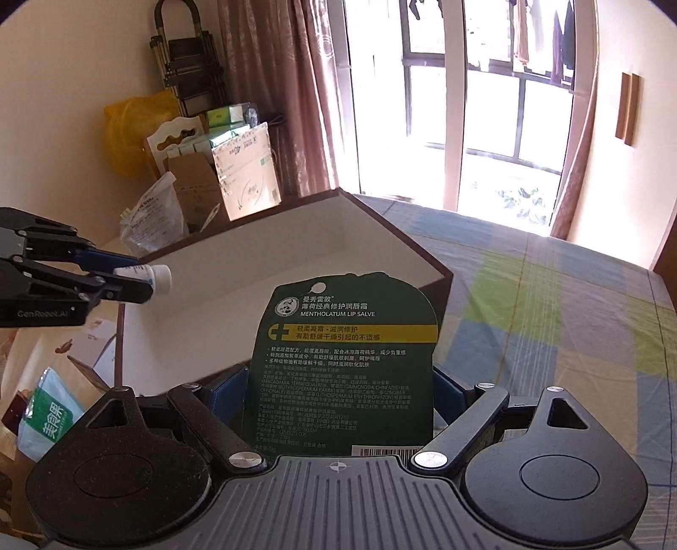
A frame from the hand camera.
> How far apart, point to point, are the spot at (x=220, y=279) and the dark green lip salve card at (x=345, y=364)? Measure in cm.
37.9
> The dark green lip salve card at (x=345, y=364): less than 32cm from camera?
Yes.
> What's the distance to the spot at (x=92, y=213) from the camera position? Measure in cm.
117.9
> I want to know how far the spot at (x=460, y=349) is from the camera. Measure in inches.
14.6
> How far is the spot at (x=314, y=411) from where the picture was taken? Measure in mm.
122
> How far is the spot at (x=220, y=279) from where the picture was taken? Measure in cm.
46.0
